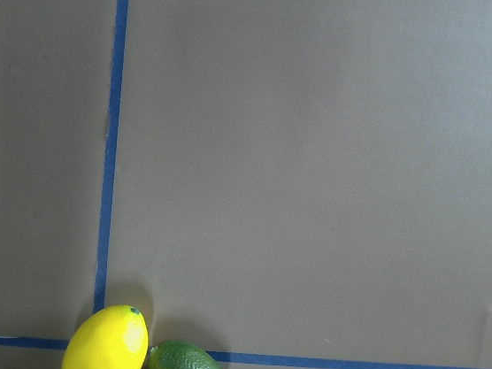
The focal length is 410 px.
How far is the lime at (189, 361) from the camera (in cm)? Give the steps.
True size: about 6.0 cm
Edge pixels: (146, 361), (215, 361)
Apparent size = 215 - 146 = 69 px
Depth = focal length * true size / apparent size = 410 * 6.0 / 69 = 35.7 cm
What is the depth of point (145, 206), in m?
0.370
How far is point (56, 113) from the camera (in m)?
0.360
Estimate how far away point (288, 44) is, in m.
0.361
